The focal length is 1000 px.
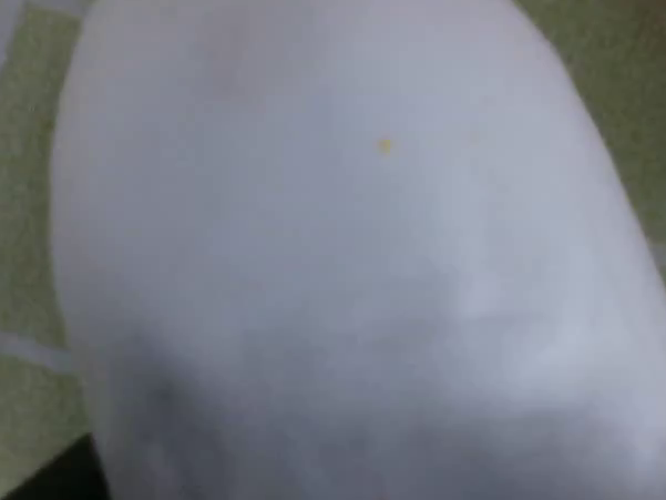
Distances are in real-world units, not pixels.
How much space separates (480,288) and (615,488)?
0.062 feet

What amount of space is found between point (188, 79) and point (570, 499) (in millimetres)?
45

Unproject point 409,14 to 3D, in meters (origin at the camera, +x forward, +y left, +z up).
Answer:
(0.083, -0.006, 0.019)

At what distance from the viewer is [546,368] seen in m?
0.08

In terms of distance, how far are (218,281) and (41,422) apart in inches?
2.19

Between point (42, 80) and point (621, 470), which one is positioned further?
point (42, 80)

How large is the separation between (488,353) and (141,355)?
2.8 centimetres

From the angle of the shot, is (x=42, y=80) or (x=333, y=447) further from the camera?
(x=42, y=80)

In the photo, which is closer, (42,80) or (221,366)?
(221,366)

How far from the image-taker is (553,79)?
0.09 metres

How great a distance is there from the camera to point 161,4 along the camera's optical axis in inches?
3.44

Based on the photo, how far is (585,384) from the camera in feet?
0.26

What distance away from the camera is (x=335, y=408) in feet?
0.25

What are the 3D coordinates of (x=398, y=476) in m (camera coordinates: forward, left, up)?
(0.076, -0.005, -0.017)

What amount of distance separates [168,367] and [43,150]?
0.157ft

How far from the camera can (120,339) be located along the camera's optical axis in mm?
85

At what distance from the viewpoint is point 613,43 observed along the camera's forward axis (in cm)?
11.6

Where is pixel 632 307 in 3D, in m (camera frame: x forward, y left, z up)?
(0.083, -0.025, -0.005)

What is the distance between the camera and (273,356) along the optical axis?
0.08 metres

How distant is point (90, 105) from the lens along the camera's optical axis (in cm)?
9.0
